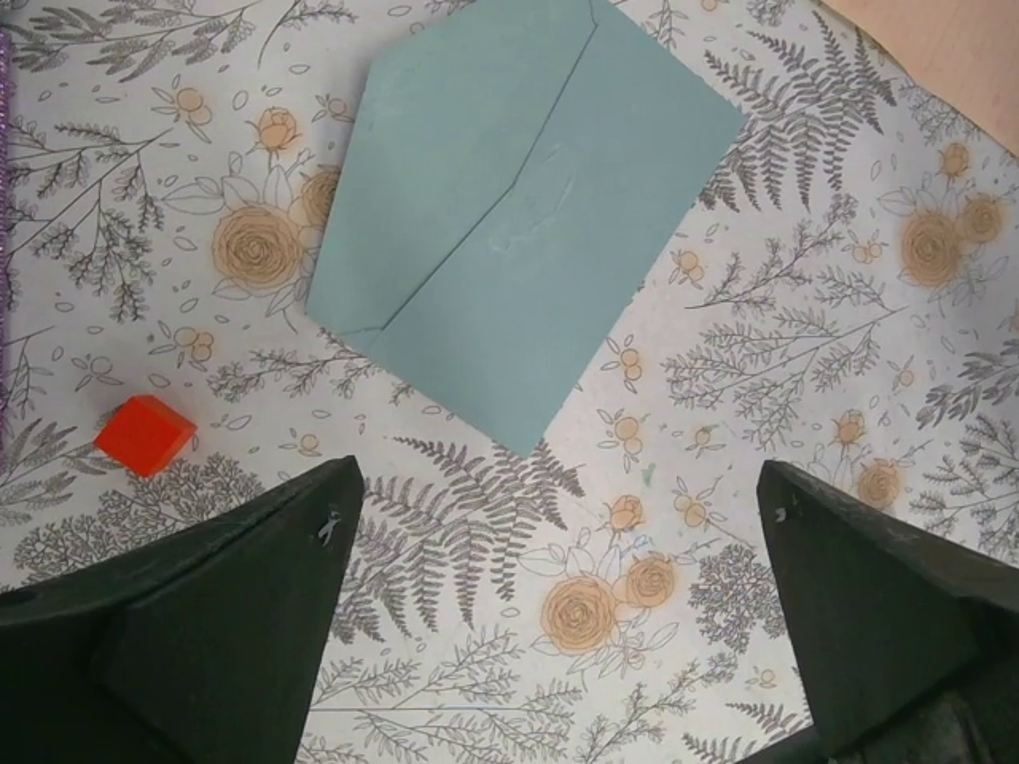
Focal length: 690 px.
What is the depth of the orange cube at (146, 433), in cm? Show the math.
Actual span ≈ 3.0 cm
Endpoints: (123, 466), (167, 405)
Span in the image = √((167 − 123)² + (466 − 405)²) = 75 px
Distance = focal length × actual span ÷ span in the image = 690 × 3.0 ÷ 75 = 27.6 cm
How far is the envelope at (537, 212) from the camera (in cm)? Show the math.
Actual span ≈ 16.4 cm
Endpoints: (361, 97), (642, 281)
Span in the image = √((642 − 361)² + (281 − 97)²) = 336 px
Distance = focal length × actual span ÷ span in the image = 690 × 16.4 ÷ 336 = 33.7 cm
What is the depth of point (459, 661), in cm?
33.9
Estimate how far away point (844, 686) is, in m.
0.104
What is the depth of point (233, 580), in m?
0.093
